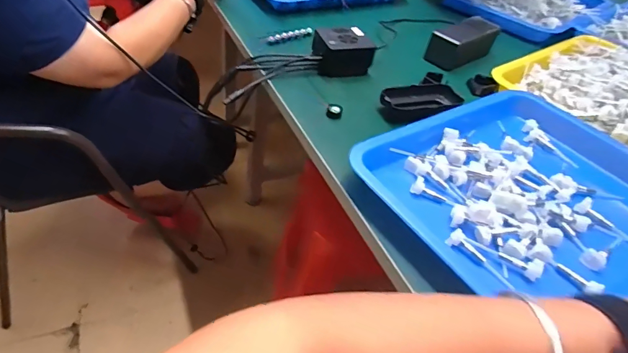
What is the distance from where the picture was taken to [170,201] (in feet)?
3.285

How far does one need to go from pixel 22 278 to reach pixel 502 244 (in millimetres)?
1273

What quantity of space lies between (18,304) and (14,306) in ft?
0.037

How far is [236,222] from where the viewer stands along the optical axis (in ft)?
4.613

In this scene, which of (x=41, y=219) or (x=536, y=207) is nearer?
(x=536, y=207)

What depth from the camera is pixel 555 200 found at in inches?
18.10

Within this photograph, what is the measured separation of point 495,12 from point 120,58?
70.4 centimetres

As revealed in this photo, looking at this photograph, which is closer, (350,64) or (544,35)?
(350,64)

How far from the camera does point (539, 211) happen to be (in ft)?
1.454

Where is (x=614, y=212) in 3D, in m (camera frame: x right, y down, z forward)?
(0.324, 0.038, 0.485)

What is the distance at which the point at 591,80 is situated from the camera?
60.6cm

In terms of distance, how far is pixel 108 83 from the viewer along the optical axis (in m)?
0.623

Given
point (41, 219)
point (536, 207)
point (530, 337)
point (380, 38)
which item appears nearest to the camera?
point (530, 337)

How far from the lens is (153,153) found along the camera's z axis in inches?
33.04

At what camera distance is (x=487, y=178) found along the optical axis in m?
0.456

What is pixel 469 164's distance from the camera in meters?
0.475

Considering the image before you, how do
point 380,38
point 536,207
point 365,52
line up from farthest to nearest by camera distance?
point 380,38
point 365,52
point 536,207

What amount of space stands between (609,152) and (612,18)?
46.0 centimetres

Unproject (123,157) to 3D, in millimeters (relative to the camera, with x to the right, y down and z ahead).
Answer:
(-416, -42, 797)

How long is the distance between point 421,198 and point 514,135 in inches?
7.59

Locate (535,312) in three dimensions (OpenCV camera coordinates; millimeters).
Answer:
(118, 74, 236)

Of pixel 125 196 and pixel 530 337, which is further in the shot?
pixel 125 196

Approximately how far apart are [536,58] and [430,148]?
322mm
